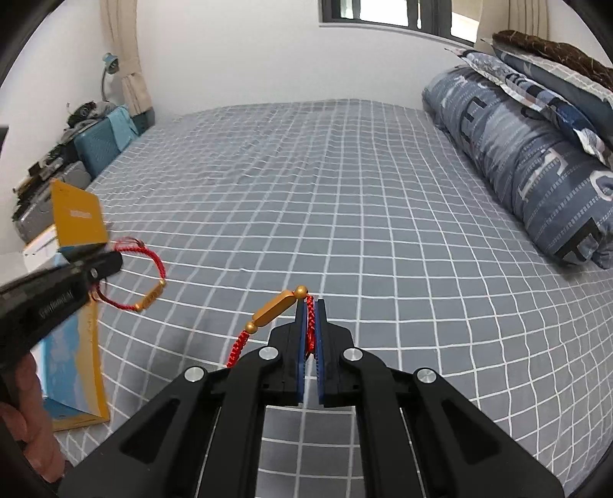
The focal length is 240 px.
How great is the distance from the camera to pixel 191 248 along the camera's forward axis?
0.377 m

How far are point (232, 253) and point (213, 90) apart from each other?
1.016 m

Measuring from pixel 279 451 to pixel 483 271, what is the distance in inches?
14.88

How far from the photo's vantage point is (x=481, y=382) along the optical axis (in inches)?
7.59

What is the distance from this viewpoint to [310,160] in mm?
613

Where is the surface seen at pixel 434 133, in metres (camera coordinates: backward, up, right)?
(-0.719, 0.433, 0.451)

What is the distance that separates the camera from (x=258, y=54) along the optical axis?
0.765 metres

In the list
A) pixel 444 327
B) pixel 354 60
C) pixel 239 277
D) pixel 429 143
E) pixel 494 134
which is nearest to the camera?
pixel 444 327

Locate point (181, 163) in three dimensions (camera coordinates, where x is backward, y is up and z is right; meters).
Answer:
(-0.663, 0.287, -0.438)

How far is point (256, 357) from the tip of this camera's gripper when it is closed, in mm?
58

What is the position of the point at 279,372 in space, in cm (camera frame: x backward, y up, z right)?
(-7.3, -4.2, -1.2)

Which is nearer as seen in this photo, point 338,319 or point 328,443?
point 328,443

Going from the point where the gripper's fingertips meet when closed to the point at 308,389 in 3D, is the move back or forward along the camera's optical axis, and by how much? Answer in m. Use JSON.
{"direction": "forward", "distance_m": 0.086}

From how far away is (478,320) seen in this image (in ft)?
0.819

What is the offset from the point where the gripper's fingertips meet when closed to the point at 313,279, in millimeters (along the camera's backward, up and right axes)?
(-194, -4, 0)

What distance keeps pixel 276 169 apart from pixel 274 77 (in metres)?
0.634

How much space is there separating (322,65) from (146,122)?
1031 millimetres

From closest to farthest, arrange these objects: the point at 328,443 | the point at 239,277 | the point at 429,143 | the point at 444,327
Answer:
the point at 328,443 → the point at 444,327 → the point at 239,277 → the point at 429,143

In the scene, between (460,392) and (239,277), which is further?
(239,277)

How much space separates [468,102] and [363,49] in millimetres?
513

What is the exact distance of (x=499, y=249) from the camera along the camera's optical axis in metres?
0.344

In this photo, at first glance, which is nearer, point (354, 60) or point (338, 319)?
point (338, 319)

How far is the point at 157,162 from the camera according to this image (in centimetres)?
69.1

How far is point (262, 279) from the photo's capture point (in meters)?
0.324

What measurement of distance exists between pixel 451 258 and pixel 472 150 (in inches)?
17.64

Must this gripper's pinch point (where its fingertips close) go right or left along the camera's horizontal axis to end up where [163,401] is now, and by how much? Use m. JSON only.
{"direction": "left", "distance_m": 0.046}

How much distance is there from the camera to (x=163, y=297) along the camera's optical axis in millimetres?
298
